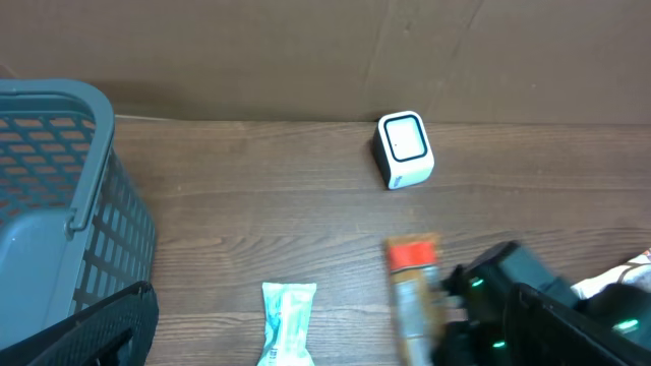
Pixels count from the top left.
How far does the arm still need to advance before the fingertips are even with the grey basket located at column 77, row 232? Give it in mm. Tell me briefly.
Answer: About 177 millimeters.
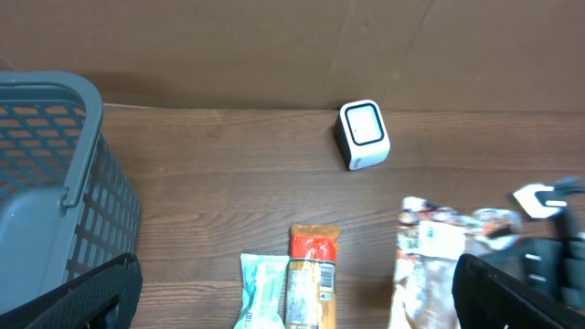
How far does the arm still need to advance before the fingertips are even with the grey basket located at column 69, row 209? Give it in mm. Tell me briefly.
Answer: About 177 millimeters.
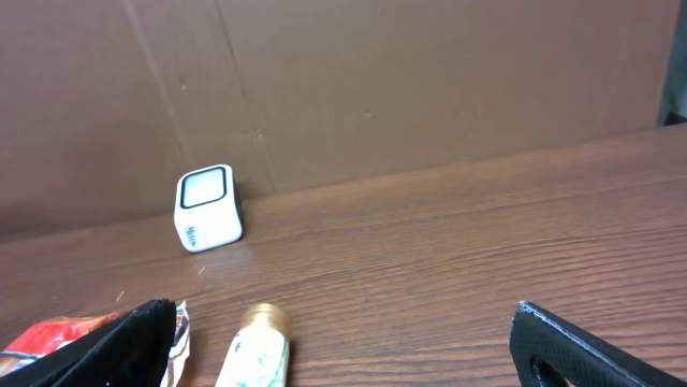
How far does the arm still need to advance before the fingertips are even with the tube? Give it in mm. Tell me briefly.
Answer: About 116 millimeters.
